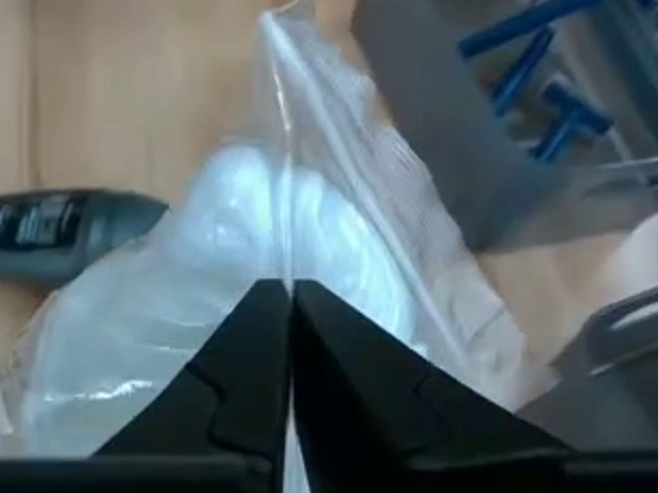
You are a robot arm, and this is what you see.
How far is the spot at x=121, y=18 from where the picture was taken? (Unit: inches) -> Roughly 15.2 inches.
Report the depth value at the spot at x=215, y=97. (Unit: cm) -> Roughly 37.2 centimeters.
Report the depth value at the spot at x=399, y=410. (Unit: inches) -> Roughly 2.7 inches.
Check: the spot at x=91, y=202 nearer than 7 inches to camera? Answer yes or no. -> No.
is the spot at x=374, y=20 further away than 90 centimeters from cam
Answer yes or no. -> No.
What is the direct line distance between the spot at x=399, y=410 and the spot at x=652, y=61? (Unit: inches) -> Roughly 15.1 inches.
